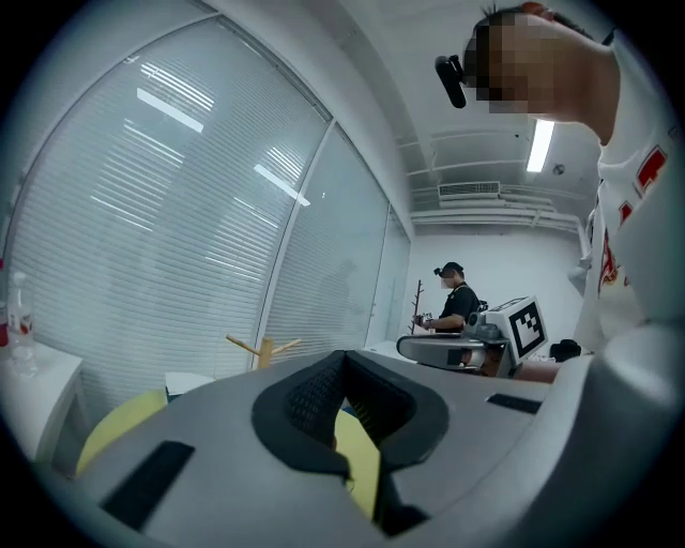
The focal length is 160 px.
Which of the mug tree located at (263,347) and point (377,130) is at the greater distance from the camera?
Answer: Point (377,130) is farther.
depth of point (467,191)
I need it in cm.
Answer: Point (467,191) sits about 177.6 centimeters away.
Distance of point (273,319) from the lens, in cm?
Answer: Depth: 71.6 centimeters.
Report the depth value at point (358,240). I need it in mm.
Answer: 1256 millimeters or so.
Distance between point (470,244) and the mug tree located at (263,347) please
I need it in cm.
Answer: It comes to 305.7 centimeters.
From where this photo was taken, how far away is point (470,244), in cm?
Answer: Depth: 224.9 centimeters.
